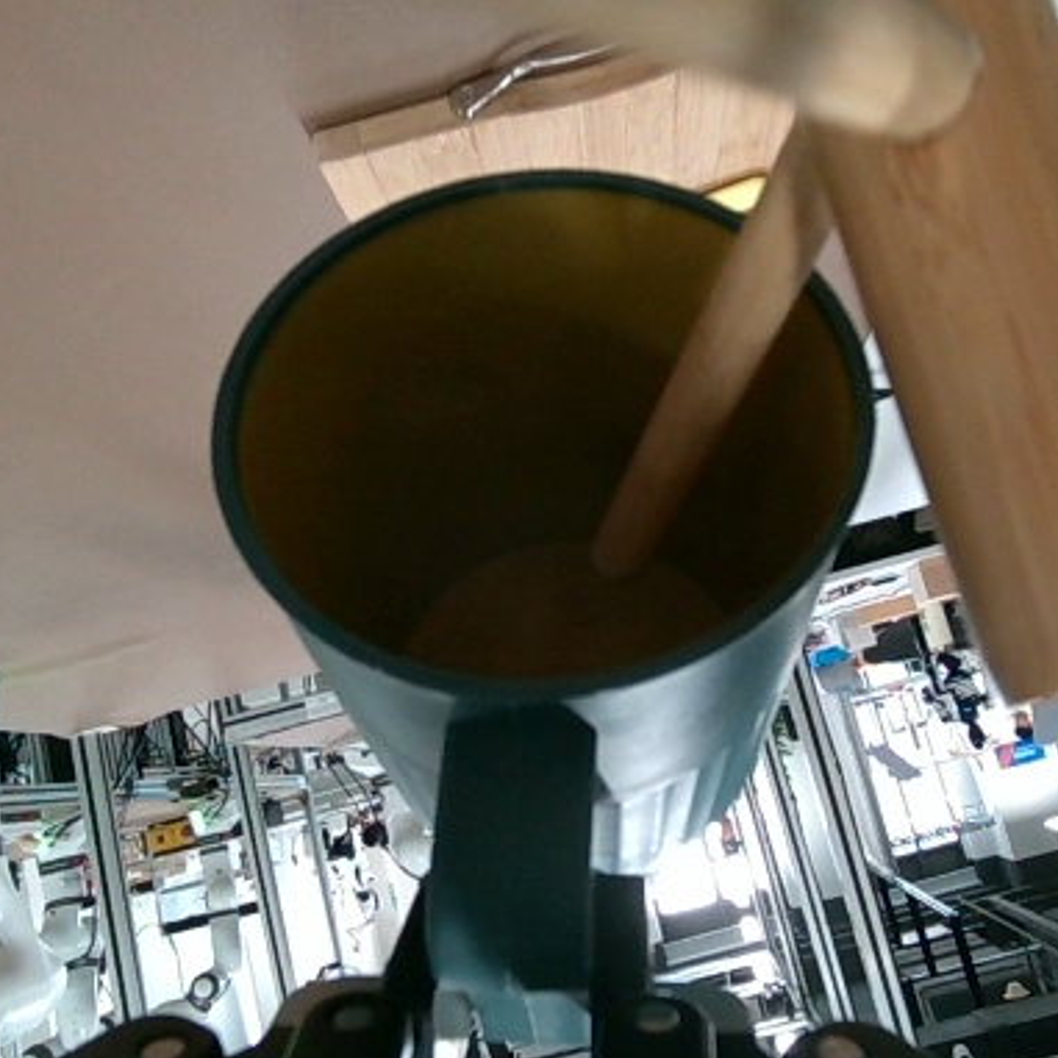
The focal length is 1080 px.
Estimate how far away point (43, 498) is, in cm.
75.7
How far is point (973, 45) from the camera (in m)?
0.118
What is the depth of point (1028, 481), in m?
0.110
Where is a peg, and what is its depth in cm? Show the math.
Location: (706, 376)
Edge pixels: (687, 340), (754, 373)
Apparent span = √((754 - 687)² + (373 - 340)²) = 75 px
Physical span ≈ 1.0 cm
Depth = focal length · physical span / apparent span = 1080 · 1.0 / 75 = 14.4 cm
